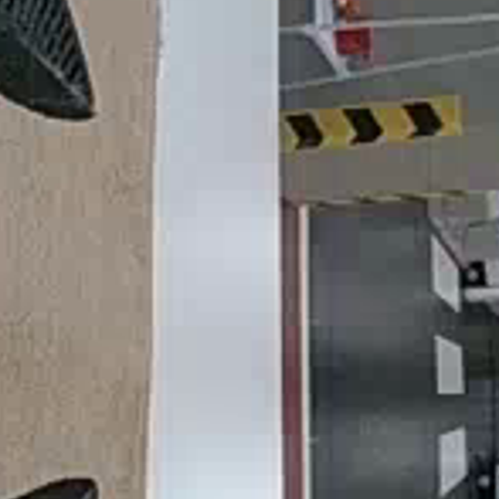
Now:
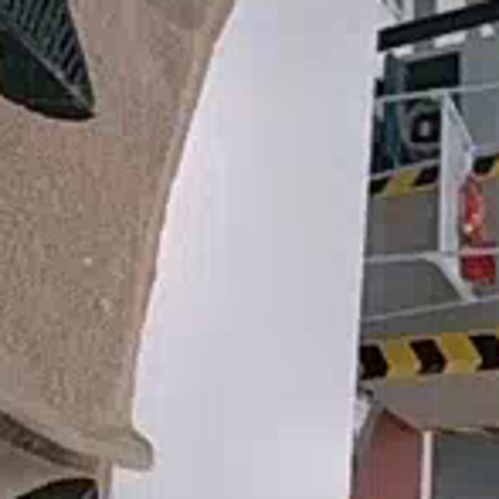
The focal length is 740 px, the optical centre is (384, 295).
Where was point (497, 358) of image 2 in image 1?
[370, 131]
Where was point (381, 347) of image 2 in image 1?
hidden
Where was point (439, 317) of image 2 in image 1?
[316, 92]
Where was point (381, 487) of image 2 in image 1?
hidden
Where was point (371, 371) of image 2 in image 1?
hidden
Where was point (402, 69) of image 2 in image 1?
out of view
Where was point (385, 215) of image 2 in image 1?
out of view
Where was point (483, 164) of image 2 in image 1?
out of view
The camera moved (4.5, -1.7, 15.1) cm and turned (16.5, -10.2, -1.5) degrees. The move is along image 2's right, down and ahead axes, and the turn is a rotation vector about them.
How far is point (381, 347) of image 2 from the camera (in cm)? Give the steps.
In image 1: hidden, so can't triangulate
Estimated depth ≈ 227.6 cm
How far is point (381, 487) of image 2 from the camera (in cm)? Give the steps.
In image 1: hidden, so can't triangulate
Estimated depth ≈ 265.6 cm
